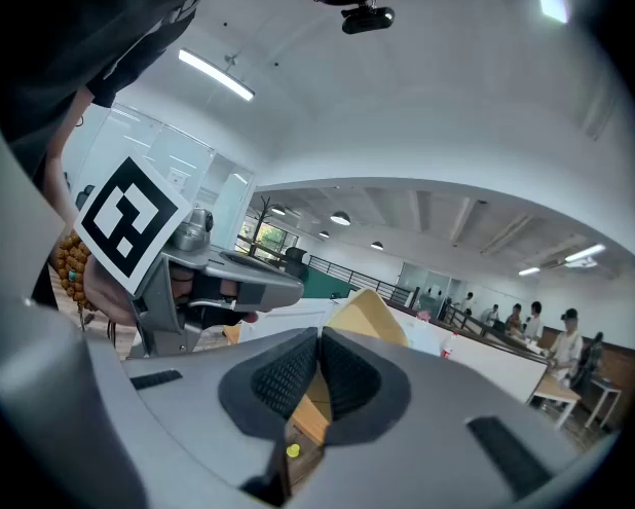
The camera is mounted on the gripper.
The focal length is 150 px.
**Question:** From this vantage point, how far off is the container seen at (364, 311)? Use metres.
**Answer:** The container seen at (364, 311) sits about 0.179 m away.

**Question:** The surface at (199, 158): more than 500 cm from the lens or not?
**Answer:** No

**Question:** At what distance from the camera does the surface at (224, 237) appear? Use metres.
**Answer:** Roughly 3.140 m from the viewpoint.

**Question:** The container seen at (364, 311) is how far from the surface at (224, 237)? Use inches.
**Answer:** About 144.3 in.

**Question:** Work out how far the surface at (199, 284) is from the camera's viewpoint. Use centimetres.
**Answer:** It's about 9.6 cm away.

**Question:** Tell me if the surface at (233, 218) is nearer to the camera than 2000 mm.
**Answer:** No

